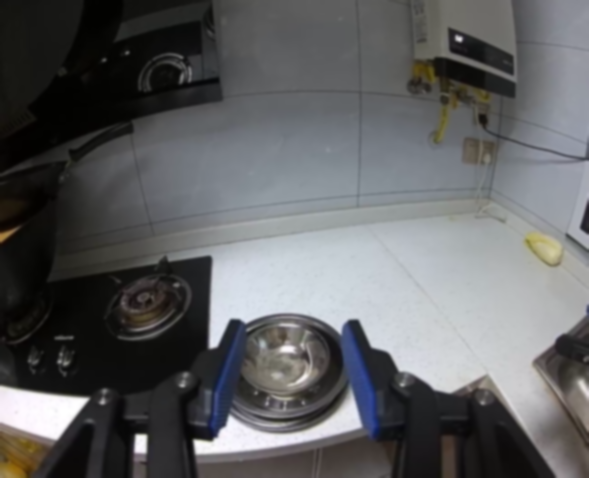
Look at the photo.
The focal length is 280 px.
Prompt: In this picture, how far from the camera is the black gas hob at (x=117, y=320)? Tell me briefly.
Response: Approximately 428 mm.

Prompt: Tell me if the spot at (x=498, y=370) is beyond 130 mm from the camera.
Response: yes

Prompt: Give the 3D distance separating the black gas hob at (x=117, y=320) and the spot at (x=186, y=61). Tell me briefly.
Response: About 504 mm, straight-line.

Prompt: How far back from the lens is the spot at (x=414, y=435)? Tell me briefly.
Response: 52 mm.

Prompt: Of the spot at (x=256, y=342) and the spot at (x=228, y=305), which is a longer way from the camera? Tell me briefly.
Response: The spot at (x=228, y=305).

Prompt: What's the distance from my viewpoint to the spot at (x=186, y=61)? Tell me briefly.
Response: Roughly 420 mm from the viewpoint.

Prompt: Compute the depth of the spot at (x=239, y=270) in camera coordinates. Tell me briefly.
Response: Close to 573 mm.

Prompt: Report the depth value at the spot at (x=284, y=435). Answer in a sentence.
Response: It's about 266 mm away.

